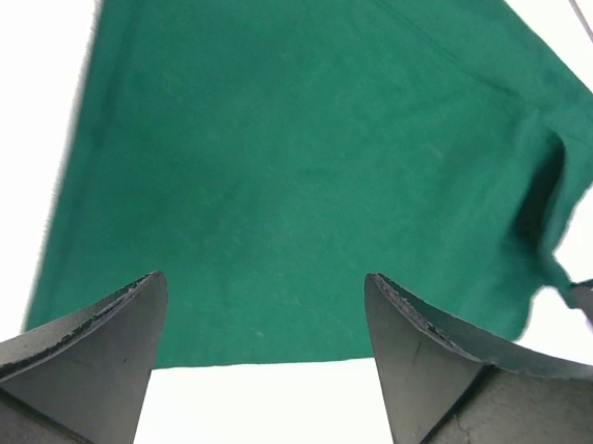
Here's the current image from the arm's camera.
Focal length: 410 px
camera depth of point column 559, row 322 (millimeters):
705
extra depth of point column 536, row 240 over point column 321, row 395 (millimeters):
100
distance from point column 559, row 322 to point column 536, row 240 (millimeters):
295
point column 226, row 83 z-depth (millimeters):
224
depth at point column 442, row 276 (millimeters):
383
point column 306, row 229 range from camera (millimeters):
295
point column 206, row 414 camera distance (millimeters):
324
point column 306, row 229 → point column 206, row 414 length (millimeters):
174
